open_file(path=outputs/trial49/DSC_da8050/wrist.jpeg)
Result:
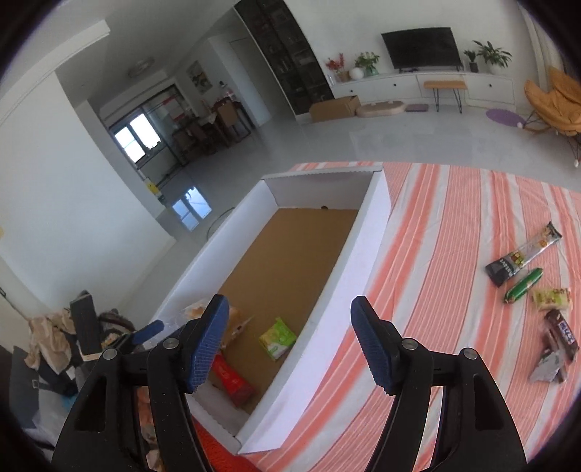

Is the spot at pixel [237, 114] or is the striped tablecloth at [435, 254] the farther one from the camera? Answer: The spot at pixel [237, 114]
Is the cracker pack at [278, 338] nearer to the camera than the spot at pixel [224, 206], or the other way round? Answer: The cracker pack at [278, 338]
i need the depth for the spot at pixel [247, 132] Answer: 392.1 centimetres
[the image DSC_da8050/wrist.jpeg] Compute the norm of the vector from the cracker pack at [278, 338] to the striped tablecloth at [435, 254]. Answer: 28.9 centimetres
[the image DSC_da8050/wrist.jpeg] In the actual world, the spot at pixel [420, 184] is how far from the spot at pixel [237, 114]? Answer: 405.7 centimetres
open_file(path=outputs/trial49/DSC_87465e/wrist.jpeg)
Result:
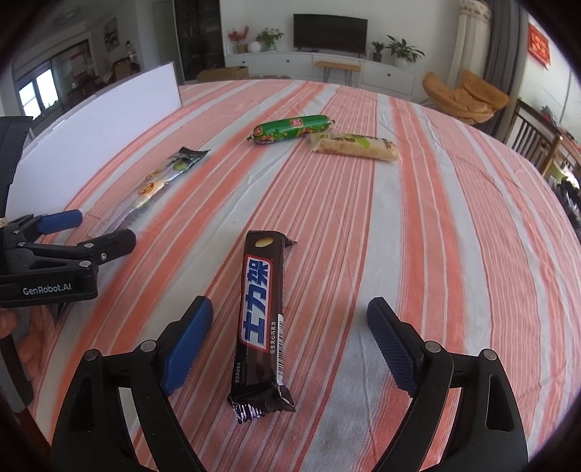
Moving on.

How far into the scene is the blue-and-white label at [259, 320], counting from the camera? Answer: 9.8 centimetres
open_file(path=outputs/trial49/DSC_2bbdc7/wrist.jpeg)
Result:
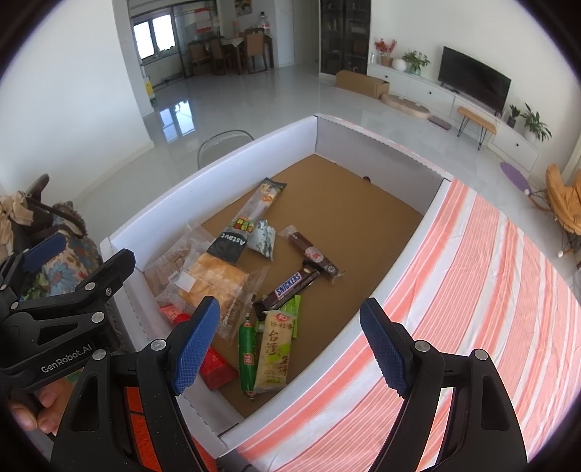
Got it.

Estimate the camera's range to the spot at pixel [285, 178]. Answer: 46.1 centimetres
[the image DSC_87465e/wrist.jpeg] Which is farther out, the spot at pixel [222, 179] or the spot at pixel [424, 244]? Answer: The spot at pixel [222, 179]
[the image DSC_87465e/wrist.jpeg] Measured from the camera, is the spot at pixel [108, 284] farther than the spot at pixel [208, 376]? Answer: Yes
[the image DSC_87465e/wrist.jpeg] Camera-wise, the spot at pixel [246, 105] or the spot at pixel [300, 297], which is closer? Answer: The spot at pixel [300, 297]
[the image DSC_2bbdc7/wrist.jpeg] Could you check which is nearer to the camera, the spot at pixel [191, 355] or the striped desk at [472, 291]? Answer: The spot at pixel [191, 355]
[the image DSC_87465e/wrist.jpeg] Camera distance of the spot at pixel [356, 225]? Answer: 15.7 centimetres
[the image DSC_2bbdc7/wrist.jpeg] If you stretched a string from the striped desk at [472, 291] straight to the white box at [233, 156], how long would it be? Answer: 46.8 centimetres
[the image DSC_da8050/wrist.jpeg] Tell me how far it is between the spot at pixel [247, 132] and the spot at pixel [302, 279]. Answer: 421.7 centimetres
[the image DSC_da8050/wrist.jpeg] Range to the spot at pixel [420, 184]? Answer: 42.5 centimetres
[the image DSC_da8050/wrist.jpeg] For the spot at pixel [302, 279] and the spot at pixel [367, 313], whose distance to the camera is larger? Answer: The spot at pixel [302, 279]
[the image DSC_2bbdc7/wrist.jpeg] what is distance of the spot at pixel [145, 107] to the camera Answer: 213.4 centimetres
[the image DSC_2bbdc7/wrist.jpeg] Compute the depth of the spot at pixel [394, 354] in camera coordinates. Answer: 7.6 centimetres
